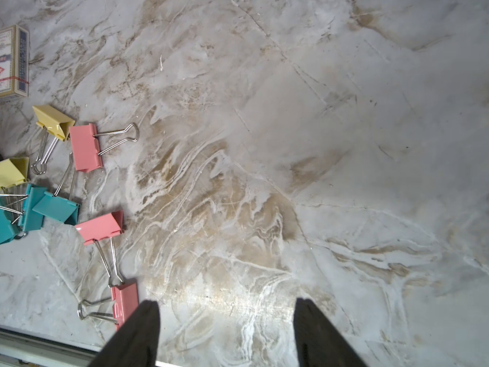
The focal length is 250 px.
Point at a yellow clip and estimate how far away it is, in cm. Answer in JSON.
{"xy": [7, 174], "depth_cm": 31.0}
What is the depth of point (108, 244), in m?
0.284
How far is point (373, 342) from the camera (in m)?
0.211
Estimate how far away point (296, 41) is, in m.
0.247
